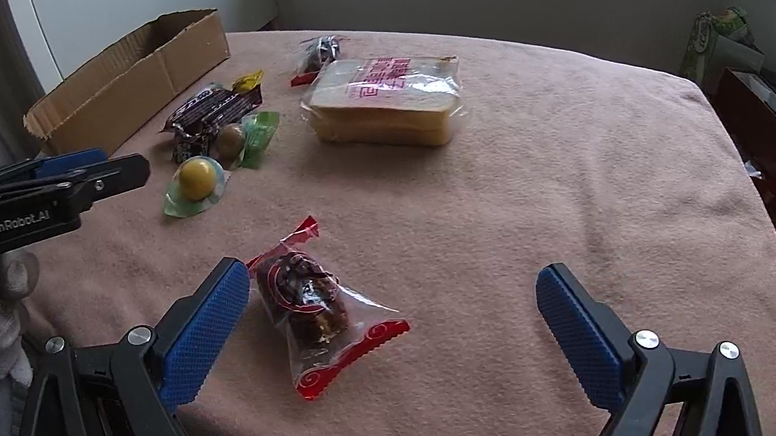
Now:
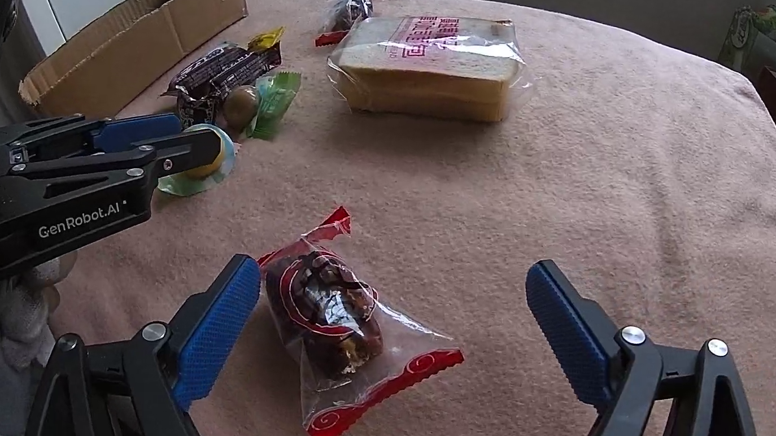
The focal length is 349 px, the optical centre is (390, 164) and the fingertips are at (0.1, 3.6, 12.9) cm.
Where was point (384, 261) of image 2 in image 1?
[349, 259]
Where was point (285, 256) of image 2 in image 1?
[269, 257]
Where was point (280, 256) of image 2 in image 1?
[266, 258]
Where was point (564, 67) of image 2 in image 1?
[507, 92]
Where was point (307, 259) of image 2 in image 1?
[286, 258]
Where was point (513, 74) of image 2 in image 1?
[453, 105]
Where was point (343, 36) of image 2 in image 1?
[314, 78]
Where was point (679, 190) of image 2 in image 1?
[608, 191]
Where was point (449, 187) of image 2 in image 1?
[401, 200]
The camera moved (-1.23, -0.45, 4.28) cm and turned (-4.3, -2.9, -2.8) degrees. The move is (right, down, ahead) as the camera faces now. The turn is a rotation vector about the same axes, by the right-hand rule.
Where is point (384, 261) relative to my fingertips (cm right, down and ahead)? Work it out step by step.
Same point in image 1: (349, 259)
Lens distortion: small
Corrected for the turn = (349, 259) rotated by (4.3, 2.9, 2.8) degrees = (364, 229)
Shift in y = 229 − 261 = -32 px
Pixels from centre = 229 − 164 = 65 px
Depth = (focal length × move down − pixels from centre × move ahead) / shift = (349 × (-0.45) − 65 × 4.28) / (-32) = (-157.05 − 278.2) / (-32) = -435.25 / (-32) = 13.6 cm
Right of the camera = (x − centre x) × depth / focal length = (384 − 390) × 13.6 / 349 = -0.2 cm
Down from the camera = (y − centre y) × depth / focal length = (261 − 164) × 13.6 / 349 = 3.8 cm
Offset = (right, down, depth) − fingertips = (-0.2, 3.8, 13.6) − (0.1, 3.6, 12.9) = (-0.3, 0.2, 0.7) cm
Between the fingers? maybe
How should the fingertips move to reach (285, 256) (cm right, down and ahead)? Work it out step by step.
Same point in image 1: (269, 257)
Lens distortion: small
Corrected for the turn = (269, 257) rotated by (4.3, 2.9, 2.8) degrees = (287, 223)
Shift in y = 223 − 256 = -33 px
Pixels from centre = 223 − 164 = 59 px
Depth = (focal length × move down − pixels from centre × move ahead) / shift = (349 × (-0.45) − 59 × 4.28) / (-33) = (-157.05 − 252.52) / (-33) = -409.57 / (-33) = 12.4 cm
Right of the camera ≈ -3.9 cm
Down from the camera ≈ 3.5 cm
Offset = (right, down, depth) − fingertips = (-3.9, 3.5, 12.4) − (0.1, 3.6, 12.9) = (-4.0, -0.1, -0.5) cm
Between the fingers? maybe
